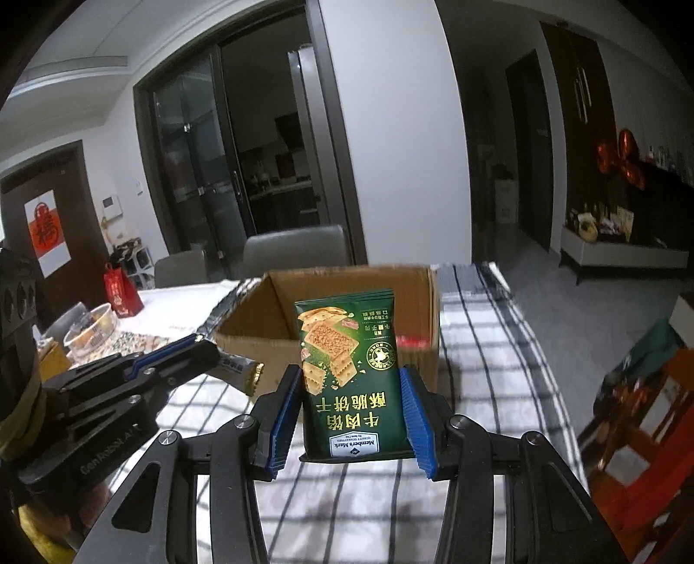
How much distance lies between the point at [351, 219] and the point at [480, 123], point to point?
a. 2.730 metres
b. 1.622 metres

a

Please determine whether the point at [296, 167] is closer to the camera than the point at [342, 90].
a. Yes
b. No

b

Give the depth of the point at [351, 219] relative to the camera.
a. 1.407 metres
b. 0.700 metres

a

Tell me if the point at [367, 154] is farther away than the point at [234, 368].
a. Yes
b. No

a

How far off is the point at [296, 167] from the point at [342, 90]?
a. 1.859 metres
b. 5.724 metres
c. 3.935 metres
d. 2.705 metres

d

